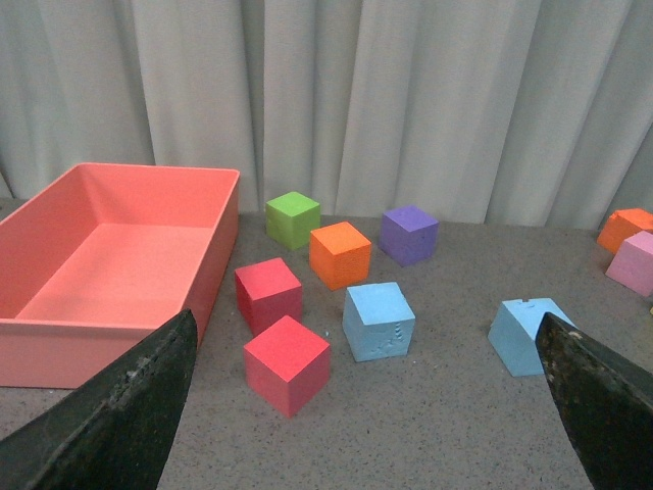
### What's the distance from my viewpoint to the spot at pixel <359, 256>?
55 cm

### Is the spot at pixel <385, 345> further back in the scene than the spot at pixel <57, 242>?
no

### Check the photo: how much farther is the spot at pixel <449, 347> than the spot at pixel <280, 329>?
7 cm

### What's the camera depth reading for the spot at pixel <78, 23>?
56 cm

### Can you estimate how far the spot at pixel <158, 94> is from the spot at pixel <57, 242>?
26 cm

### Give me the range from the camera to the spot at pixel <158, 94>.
62 cm

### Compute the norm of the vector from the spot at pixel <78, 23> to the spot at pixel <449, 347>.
65 cm

